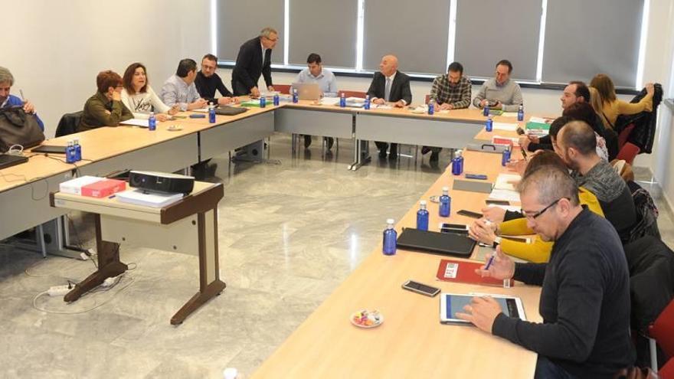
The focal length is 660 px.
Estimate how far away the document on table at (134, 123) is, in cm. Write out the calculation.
Edge pixels: (119, 123), (148, 125)
Actual span ≈ 27.2 cm
Span in pixels = √((148 - 119)² + (125 - 123)²) = 29 px
Depth = focal length × actual span / span in pixels = 660 × 27.2 / 29 = 619.0 cm
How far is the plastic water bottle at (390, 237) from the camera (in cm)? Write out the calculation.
Edge pixels: (390, 218), (389, 255)
Actual span ≈ 16.5 cm
Span in pixels = √((390 - 389)² + (255 - 218)²) = 37 px
Depth = focal length × actual span / span in pixels = 660 × 16.5 / 37 = 294.3 cm
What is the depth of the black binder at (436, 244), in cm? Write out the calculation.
Edge pixels: (397, 237), (475, 247)
Actual span ≈ 36.0 cm
Span in pixels = √((475 - 397)² + (247 - 237)²) = 79 px
Depth = focal length × actual span / span in pixels = 660 × 36.0 / 79 = 300.8 cm
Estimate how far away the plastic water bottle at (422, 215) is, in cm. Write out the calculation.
Edge pixels: (423, 199), (422, 230)
Actual span ≈ 15.1 cm
Span in pixels = √((423 - 422)² + (230 - 199)²) = 31 px
Depth = focal length × actual span / span in pixels = 660 × 15.1 / 31 = 321.5 cm
